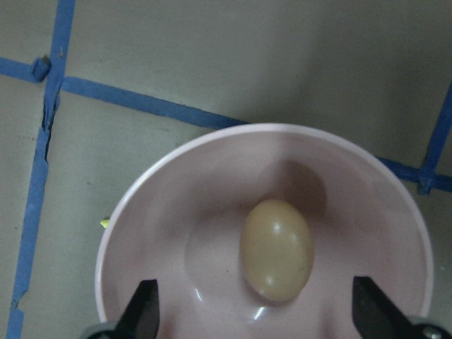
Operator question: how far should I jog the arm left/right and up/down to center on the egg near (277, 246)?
Roughly 1.5 cm to the right and 1.4 cm up.
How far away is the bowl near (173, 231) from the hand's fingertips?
About 6.3 cm straight-line.
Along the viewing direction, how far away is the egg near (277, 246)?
That's 18.0 cm.
